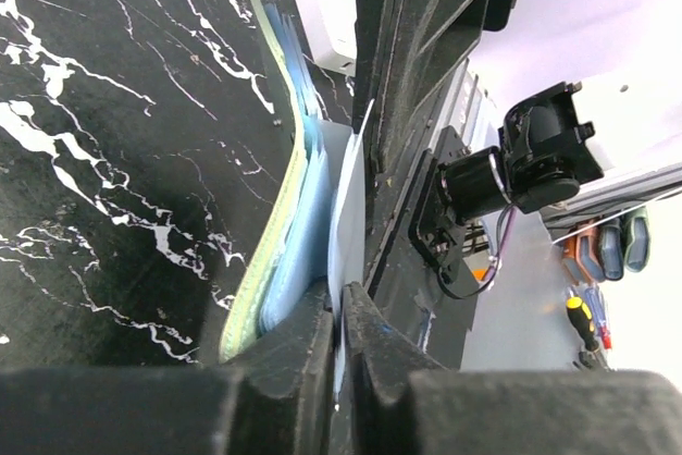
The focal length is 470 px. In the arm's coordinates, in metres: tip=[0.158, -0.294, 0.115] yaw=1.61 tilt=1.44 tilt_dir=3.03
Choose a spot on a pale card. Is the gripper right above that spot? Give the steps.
Pale card: at (347, 211)
Going straight down, the gripper lands at: (161, 343)
Gap right in the picture ≈ -0.018 m (as if seen from straight overhead; perspective puts the point's pixel right of the landing spot)
Gap up in the picture ≈ 0.012 m
Picture right, in the arm's axes = (cos(yaw), sin(yaw)) = (cos(1.61), sin(1.61)) = (-0.039, 0.999)
Picture up, in the arm's axes = (-sin(yaw), cos(yaw)) = (-0.999, -0.039)
Move = gap right * picture right + gap up * picture up = -0.018 * (-0.039, 0.999) + 0.012 * (-0.999, -0.039) = (-0.011, -0.018) m
Target = tip + move = (0.158, -0.294) + (-0.011, -0.018) = (0.147, -0.312) m
Distance to move = sqrt((-0.011)^2 + (-0.018)^2) = 0.021 m
Lined up (within 0.02 m)? 0.021 >= 0.02, so no
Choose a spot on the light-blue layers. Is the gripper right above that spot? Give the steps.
Light-blue layers: at (297, 238)
Going straight down, the gripper lands at: (161, 343)
Gap right in the picture ≈ -0.034 m (as if seen from straight overhead; perspective puts the point's pixel right of the landing spot)
Gap up in the picture ≈ -0.002 m
Picture right, in the arm's axes = (cos(yaw), sin(yaw)) = (cos(1.61), sin(1.61)) = (-0.039, 0.999)
Picture up, in the arm's axes = (-sin(yaw), cos(yaw)) = (-0.999, -0.039)
Move = gap right * picture right + gap up * picture up = -0.034 * (-0.039, 0.999) + (-0.002) * (-0.999, -0.039) = (0.003, -0.034) m
Target = tip + move = (0.158, -0.294) + (0.003, -0.034) = (0.161, -0.328) m
Distance to move = sqrt(0.003^2 + (-0.034)^2) = 0.034 m
Lined up (within 0.02 m)? 0.034 >= 0.02, so no
